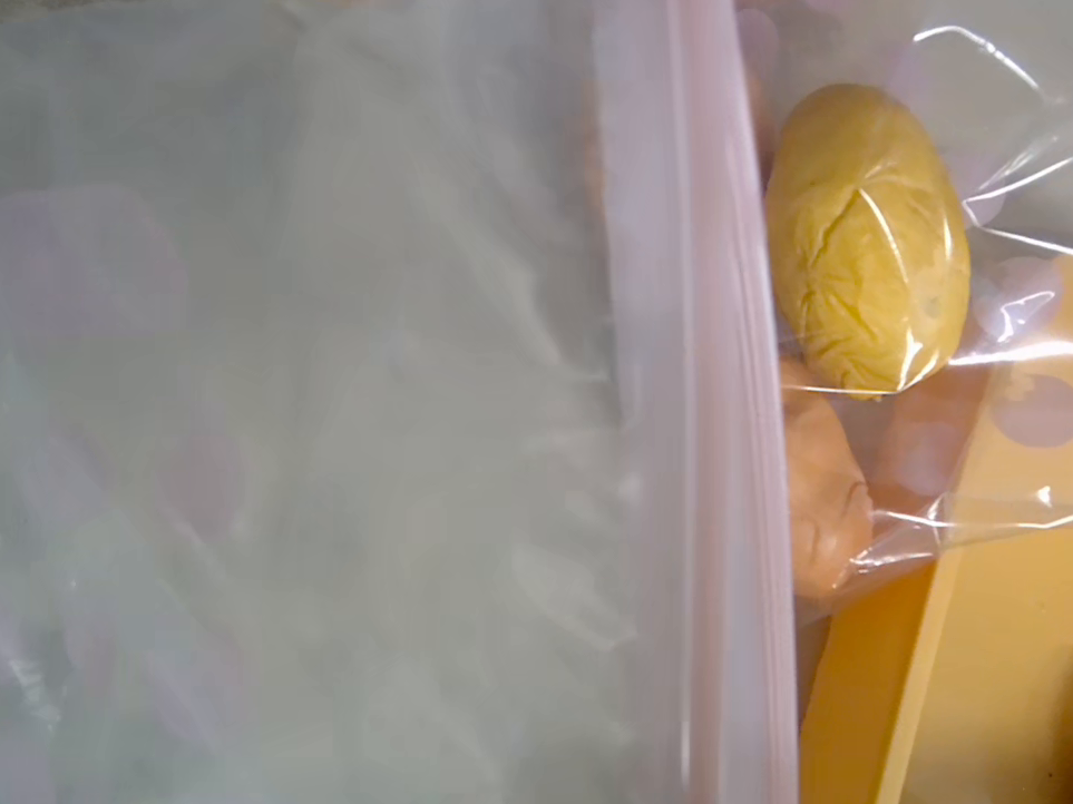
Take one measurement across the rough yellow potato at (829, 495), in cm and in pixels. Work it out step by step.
Real size: about 5.8 cm
Edge pixels: (824, 393), (835, 590)
Size in pixels = sqrt((835 - 824)^2 + (590 - 393)^2) = 197 px
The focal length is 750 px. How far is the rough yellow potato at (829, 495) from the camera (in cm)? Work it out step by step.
Distance from the camera = focal length * real size / size in pixels = 750 * 5.8 / 197 = 22.1 cm
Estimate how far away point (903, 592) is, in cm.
25.2
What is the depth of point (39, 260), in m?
0.214
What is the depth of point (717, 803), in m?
0.081
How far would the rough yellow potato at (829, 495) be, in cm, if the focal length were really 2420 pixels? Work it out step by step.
Distance from the camera = focal length * real size / size in pixels = 2420 * 5.8 / 197 = 71.2 cm
